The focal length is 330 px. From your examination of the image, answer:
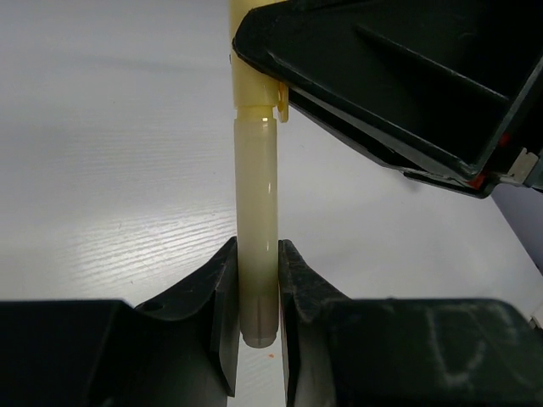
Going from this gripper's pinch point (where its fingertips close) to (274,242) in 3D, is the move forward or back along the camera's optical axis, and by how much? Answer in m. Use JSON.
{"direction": "back", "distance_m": 0.035}

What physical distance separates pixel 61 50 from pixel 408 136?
1.164ft

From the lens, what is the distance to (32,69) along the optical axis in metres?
0.293

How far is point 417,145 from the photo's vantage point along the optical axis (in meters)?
0.095

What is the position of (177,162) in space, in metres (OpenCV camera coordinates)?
(-0.094, -0.045, 0.325)

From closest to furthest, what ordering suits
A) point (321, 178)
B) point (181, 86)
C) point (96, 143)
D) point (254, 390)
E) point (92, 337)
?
1. point (92, 337)
2. point (254, 390)
3. point (96, 143)
4. point (181, 86)
5. point (321, 178)

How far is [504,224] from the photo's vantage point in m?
0.619

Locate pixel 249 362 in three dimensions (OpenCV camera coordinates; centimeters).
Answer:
(-1.9, 12.5, 26.7)

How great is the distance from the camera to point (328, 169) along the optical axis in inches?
17.11

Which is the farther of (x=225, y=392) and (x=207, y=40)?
(x=207, y=40)

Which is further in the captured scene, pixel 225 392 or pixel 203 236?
pixel 203 236

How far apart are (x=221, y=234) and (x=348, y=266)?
15.2 cm

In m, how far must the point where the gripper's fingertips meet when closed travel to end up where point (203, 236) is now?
0.164

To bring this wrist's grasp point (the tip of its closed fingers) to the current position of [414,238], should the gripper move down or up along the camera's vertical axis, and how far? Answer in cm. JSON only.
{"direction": "down", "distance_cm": 2.6}

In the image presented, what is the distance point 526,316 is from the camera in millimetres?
512

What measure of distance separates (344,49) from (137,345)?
0.295 ft

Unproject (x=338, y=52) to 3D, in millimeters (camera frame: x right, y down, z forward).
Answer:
(18, -44, 93)

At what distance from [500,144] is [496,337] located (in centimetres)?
8.2

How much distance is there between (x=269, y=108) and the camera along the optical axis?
0.348 ft

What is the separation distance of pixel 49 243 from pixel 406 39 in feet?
0.849

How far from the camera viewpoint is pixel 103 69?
33.1 centimetres

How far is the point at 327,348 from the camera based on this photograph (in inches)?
1.26

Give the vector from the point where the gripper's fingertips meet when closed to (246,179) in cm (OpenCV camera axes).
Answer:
(-0.3, -2.6, -4.1)

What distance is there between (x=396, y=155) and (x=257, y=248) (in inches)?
2.66

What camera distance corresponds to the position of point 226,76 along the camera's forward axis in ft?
1.369

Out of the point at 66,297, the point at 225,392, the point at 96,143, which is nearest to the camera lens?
the point at 225,392

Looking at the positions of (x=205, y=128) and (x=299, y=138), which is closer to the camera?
(x=205, y=128)
